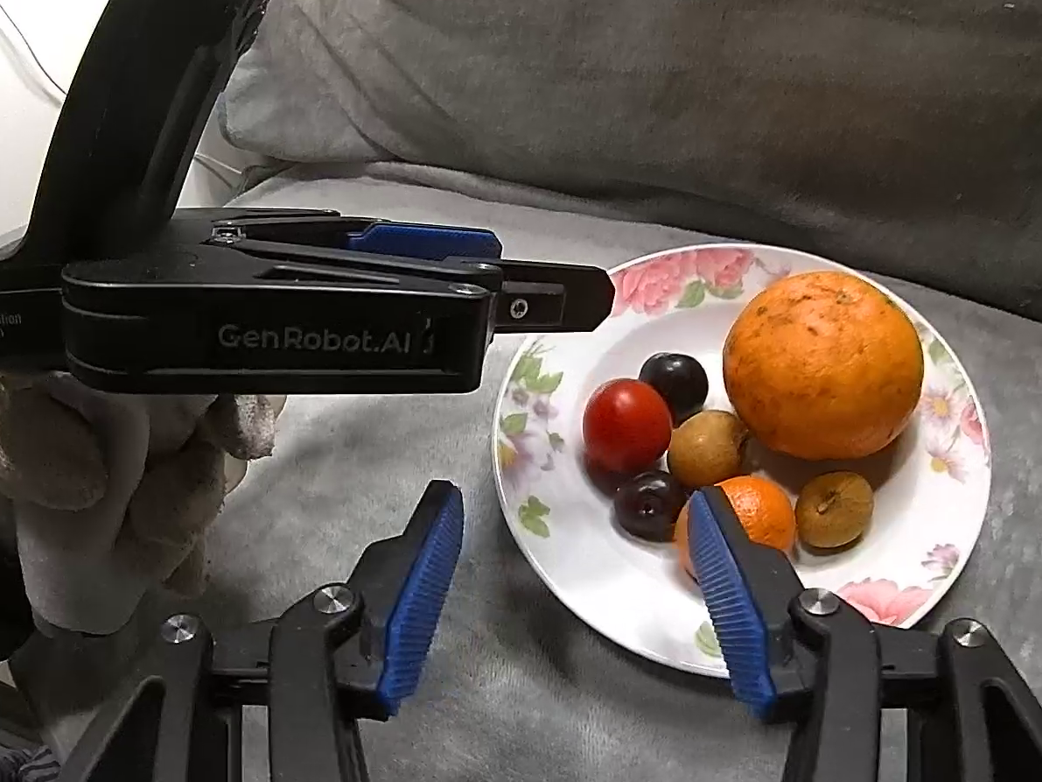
To fit around the red tomato, the fingers should spread 3.0 cm.
The red tomato sits 17.8 cm from the camera.
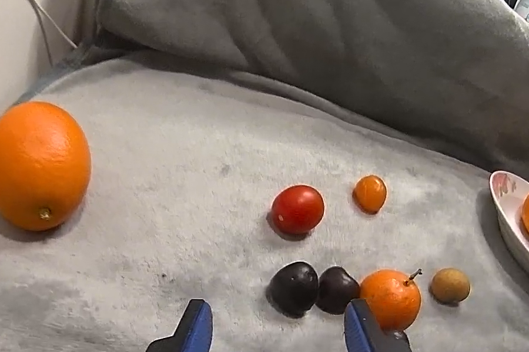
To fit around the tomato at <297, 210>, the fingers should spread 3.3 cm.
The tomato at <297, 210> sits 21.6 cm from the camera.
